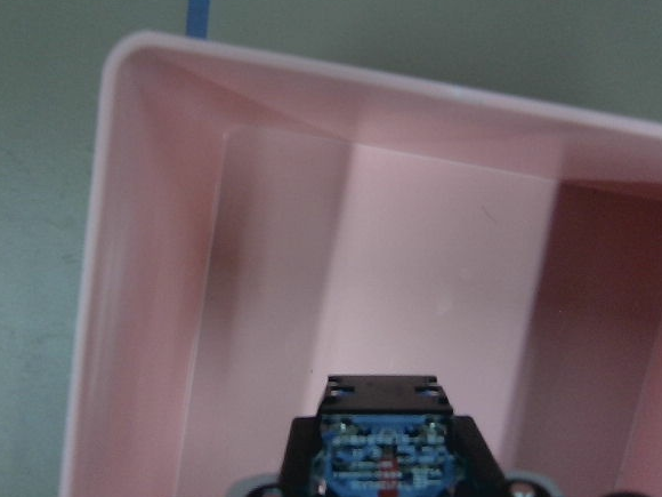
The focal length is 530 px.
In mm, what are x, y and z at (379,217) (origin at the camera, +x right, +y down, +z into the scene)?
(23, -15, 251)

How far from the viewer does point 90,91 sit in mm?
256

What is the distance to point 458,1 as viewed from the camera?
24.2 centimetres

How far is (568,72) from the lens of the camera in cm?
24.1

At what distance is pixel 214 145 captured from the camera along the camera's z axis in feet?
0.78

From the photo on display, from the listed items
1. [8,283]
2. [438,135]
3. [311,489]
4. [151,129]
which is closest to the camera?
[311,489]

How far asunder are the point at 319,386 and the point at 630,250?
16.2cm

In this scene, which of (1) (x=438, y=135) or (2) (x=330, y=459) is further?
(1) (x=438, y=135)

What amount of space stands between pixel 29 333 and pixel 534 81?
0.901ft

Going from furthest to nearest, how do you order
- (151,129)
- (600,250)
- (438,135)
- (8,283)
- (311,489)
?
(8,283) → (600,250) → (438,135) → (151,129) → (311,489)

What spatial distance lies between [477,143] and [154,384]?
16.2 centimetres

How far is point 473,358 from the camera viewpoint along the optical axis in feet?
0.84

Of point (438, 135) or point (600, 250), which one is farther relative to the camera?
point (600, 250)

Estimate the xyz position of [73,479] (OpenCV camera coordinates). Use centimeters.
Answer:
(-8.2, 7.4, 16.9)

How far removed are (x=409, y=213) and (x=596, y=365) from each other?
0.382 feet

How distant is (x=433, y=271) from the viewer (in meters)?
0.25

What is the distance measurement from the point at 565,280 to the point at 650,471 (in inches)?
3.78

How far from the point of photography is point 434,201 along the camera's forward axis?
0.817 ft

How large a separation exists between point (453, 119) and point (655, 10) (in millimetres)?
141

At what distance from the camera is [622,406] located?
252 mm

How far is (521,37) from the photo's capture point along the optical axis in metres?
0.24

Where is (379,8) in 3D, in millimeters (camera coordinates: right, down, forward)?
(22, -110, 244)

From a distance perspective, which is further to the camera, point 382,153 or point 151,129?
point 382,153
